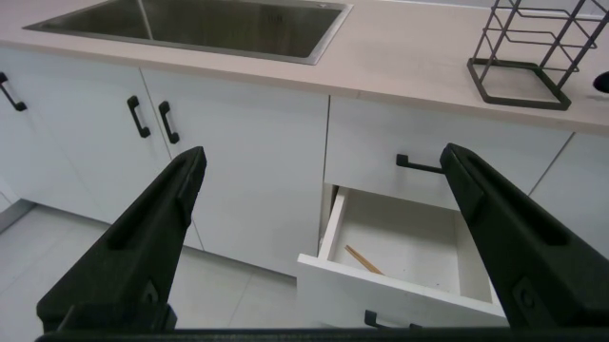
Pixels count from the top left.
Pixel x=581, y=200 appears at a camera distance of 53.5 cm.
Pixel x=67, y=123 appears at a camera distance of 78.3 cm.
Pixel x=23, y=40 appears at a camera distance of 64.8 cm.
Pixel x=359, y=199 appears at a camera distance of 86.5 cm.
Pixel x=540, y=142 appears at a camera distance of 49.0 cm.
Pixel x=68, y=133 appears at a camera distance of 80.4 cm.
